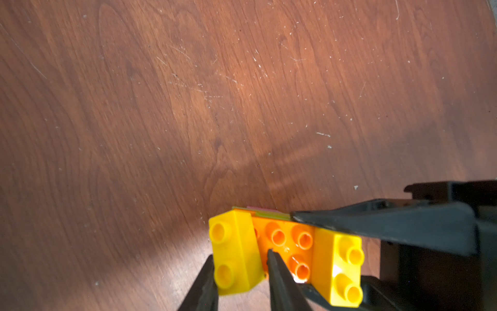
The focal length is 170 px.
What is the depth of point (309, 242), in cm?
9.9
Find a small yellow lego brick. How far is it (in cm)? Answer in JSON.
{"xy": [239, 272], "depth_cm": 7.2}
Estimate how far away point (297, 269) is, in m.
0.095
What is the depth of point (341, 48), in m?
0.212
